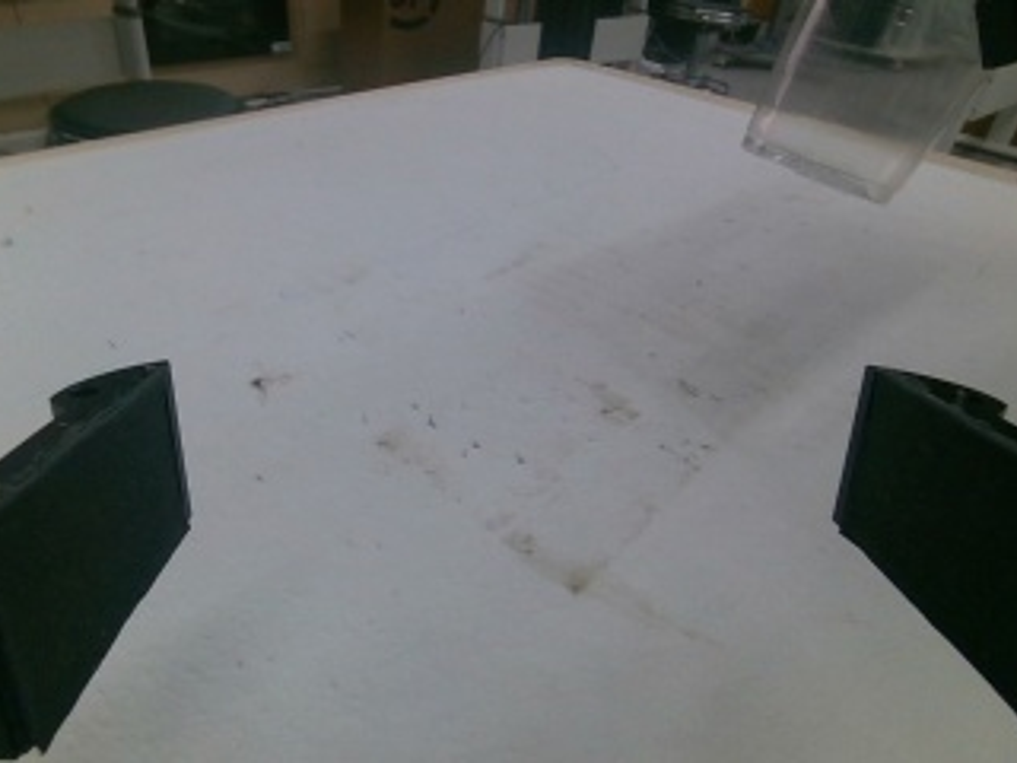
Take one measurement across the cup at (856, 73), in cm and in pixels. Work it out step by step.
True size ≈ 5.3 cm
Edge pixels: (786, 43), (955, 117)
Apparent size = √((955 − 786)² + (117 − 43)²) = 184 px
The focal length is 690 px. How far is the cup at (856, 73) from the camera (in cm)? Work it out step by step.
Distance = focal length × true size / apparent size = 690 × 5.3 / 184 = 19.9 cm
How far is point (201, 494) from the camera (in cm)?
18.7
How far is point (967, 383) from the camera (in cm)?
25.8
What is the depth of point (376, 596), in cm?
16.5
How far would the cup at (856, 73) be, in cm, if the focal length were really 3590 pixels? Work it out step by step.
Distance = focal length × true size / apparent size = 3590 × 5.3 / 184 = 103.4 cm
